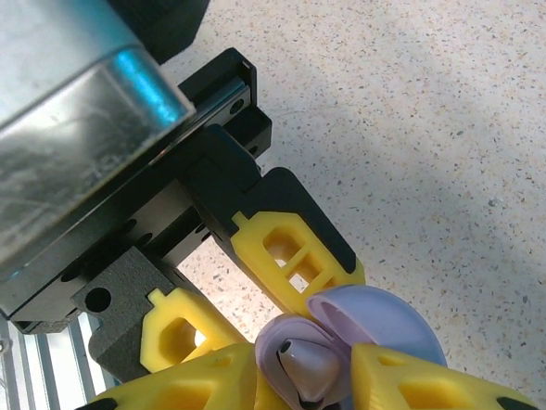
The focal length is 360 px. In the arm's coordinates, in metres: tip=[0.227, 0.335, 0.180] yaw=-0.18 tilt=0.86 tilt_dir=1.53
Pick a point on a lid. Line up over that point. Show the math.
Lid: at (363, 314)
Spot straight below the gripper: (304, 361)
Offset right in the picture: about 0.016 m
Offset up in the picture: about 0.011 m
Picture right, in the arm's axes = (cos(yaw), sin(yaw)) = (cos(-0.18), sin(-0.18)) = (0.984, -0.179)
Picture up, in the arm's axes = (-sin(yaw), cos(yaw)) = (0.179, 0.984)
Move = offset right * picture right + offset up * picture up = 0.016 * (0.984, -0.179) + 0.011 * (0.179, 0.984) = (0.018, 0.008) m
Goal = tip + move = (0.227, 0.335) + (0.018, 0.008) = (0.245, 0.343) m
Length of the move = sqrt(0.018^2 + 0.008^2) = 0.01970 m
Lined up already (within 0.02 m)? 0.01970 < 0.02, so yes
